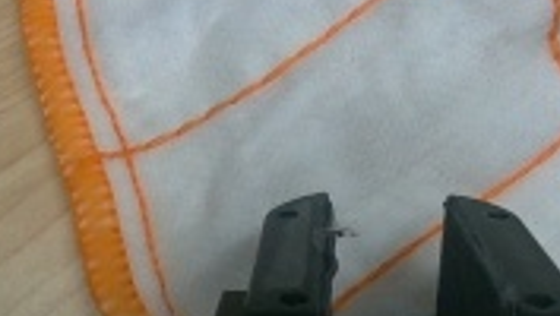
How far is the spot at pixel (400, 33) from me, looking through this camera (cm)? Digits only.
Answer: 14
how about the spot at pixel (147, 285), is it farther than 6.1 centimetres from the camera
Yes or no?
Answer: yes
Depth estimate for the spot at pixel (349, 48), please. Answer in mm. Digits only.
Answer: 139
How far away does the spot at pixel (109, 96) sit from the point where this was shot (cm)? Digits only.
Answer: 14
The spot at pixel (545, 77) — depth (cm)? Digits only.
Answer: 13
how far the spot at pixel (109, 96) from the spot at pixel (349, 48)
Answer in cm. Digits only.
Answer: 5
